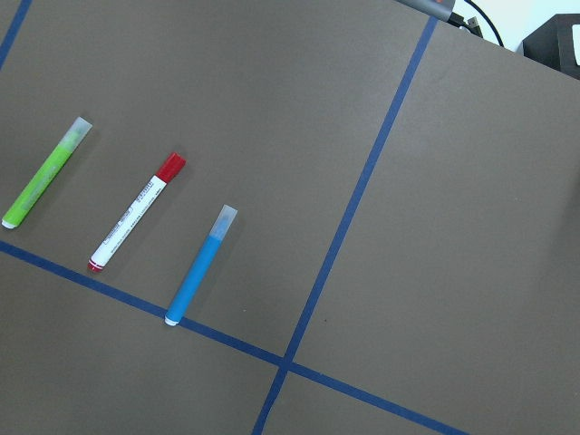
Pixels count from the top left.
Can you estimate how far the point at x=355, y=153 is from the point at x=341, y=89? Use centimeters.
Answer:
7.0 cm
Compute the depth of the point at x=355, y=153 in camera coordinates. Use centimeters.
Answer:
44.3 cm
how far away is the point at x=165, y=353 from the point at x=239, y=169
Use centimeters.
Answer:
20.5 cm
